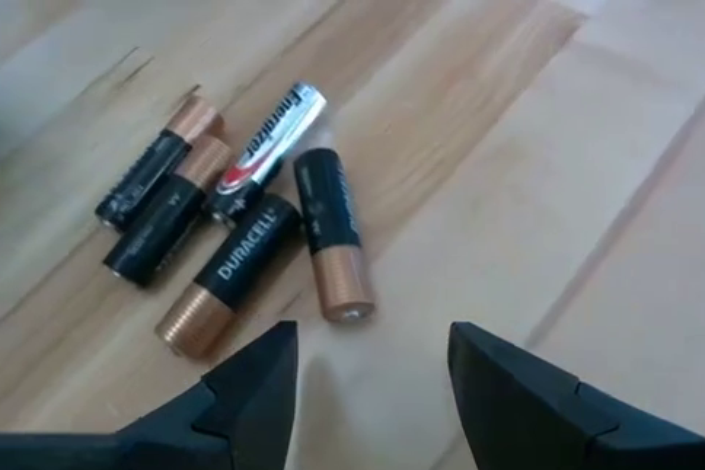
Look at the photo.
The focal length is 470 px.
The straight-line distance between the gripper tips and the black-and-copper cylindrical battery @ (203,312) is 0.045 meters.
